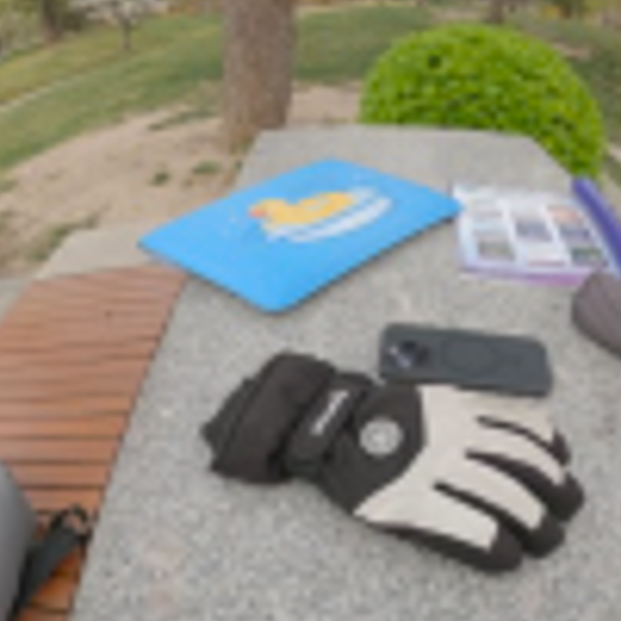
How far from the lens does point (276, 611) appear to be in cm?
27.9

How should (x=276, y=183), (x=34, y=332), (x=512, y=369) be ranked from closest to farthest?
(x=512, y=369), (x=276, y=183), (x=34, y=332)

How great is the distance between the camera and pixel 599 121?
1802 mm

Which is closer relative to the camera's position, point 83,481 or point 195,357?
point 195,357

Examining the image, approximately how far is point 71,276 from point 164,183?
4.974ft

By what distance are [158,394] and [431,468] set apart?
0.244m

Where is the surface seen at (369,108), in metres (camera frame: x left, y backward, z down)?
(-0.217, -2.024, -0.808)

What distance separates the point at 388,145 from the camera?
3.287ft

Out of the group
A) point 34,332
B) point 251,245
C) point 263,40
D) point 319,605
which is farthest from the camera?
point 263,40

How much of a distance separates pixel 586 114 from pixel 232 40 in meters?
1.790

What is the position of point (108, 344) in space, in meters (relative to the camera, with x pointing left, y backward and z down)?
(0.419, -1.081, 0.055)

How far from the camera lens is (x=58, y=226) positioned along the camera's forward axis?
98.42 inches

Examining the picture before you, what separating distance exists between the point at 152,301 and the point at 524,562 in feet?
3.450

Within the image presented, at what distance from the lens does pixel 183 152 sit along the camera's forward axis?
3.131 meters

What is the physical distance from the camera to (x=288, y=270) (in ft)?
1.857

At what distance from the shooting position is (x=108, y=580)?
0.302 metres

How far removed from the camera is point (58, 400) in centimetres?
94.8

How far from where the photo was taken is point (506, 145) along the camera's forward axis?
3.348 ft

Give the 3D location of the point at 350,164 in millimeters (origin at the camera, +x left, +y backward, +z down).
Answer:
(-59, -809, -226)

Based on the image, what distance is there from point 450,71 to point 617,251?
1.432 metres

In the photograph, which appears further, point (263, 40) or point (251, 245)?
point (263, 40)

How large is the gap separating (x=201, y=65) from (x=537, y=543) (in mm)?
5248

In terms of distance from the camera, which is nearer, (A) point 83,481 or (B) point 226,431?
(B) point 226,431
